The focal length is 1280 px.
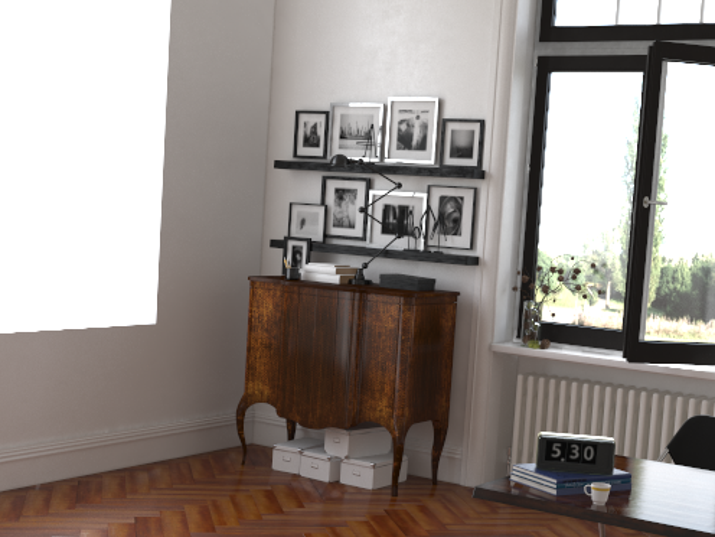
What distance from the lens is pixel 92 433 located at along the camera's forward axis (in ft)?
25.0

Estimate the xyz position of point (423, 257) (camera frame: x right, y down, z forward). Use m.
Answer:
(0.41, -0.06, 7.89)

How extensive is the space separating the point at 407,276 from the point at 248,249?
137 centimetres

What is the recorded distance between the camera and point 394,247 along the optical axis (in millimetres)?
8168

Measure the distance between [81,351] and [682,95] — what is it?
3709 millimetres

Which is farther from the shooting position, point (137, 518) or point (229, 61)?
point (229, 61)

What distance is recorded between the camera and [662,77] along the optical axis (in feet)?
22.8

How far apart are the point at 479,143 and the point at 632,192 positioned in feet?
3.18

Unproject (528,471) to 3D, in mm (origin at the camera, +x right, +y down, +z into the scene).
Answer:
(602, 713, 4454)

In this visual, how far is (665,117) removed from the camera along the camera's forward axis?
6973 millimetres

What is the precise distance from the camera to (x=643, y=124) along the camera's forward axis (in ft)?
22.8

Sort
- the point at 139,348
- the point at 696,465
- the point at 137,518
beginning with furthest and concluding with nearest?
the point at 139,348
the point at 137,518
the point at 696,465

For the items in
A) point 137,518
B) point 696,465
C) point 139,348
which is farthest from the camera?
point 139,348

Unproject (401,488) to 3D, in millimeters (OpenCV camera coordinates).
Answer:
(267, 1337, 7712)

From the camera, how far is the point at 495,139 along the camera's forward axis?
7.76m

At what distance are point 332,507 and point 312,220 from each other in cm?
216

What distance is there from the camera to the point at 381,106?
8.22m

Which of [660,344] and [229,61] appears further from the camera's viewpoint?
[229,61]

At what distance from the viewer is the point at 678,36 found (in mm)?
7414

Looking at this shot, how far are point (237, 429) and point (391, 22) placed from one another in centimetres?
276

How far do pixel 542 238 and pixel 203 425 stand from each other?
2.53 m

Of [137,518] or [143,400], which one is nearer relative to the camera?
[137,518]

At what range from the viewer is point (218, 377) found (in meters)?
8.54
